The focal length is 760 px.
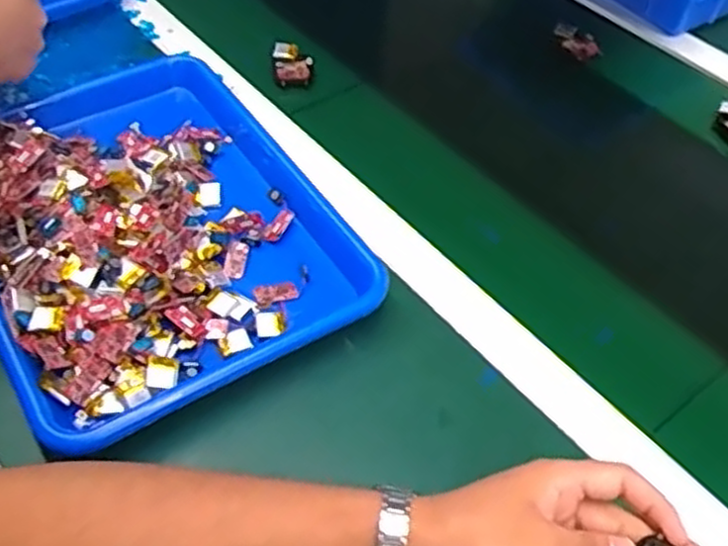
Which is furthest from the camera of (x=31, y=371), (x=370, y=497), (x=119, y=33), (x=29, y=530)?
(x=119, y=33)

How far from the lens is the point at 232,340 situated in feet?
1.68

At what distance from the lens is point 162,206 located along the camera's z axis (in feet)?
1.86

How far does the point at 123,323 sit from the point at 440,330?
0.707 ft

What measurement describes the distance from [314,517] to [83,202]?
291 mm

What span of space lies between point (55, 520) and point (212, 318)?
0.18m

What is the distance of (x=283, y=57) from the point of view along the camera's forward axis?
72.3cm

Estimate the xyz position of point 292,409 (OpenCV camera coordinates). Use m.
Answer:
(-0.046, 0.088, 0.484)

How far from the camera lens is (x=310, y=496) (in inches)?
15.59

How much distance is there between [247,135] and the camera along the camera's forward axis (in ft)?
2.16

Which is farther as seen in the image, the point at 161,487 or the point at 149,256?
the point at 149,256

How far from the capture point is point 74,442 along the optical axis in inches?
17.40

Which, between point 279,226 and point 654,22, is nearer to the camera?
point 279,226

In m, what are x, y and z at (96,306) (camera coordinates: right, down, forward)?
(-0.178, 0.022, 0.501)

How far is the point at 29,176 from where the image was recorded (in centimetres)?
55.5

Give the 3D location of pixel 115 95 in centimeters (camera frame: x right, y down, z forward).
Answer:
(-21.9, -15.6, 66.1)

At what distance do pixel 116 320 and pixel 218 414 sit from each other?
0.314 feet

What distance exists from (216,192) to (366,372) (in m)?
0.20

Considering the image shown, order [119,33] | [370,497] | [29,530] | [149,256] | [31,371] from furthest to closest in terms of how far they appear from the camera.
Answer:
[119,33] > [149,256] > [31,371] > [370,497] > [29,530]

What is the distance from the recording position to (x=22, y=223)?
53.5 centimetres

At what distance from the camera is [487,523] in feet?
1.25

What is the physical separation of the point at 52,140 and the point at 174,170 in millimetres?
98

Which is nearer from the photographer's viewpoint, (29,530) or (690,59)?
(29,530)
